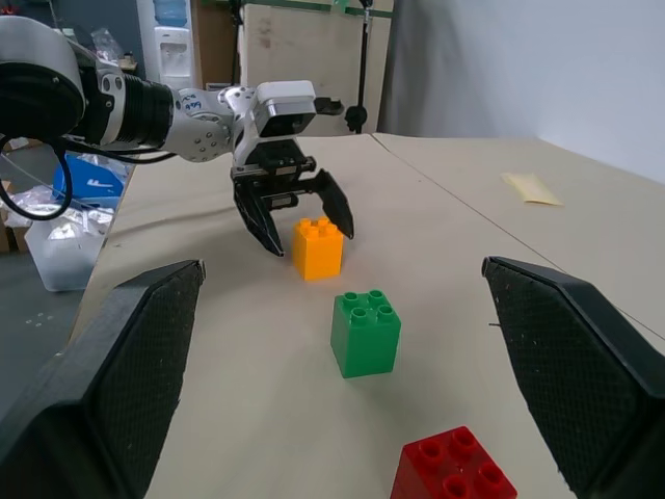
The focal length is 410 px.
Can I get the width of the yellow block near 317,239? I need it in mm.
39

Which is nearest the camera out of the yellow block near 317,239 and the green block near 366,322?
green block

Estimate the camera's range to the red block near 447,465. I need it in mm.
151

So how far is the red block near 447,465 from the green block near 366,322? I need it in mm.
90

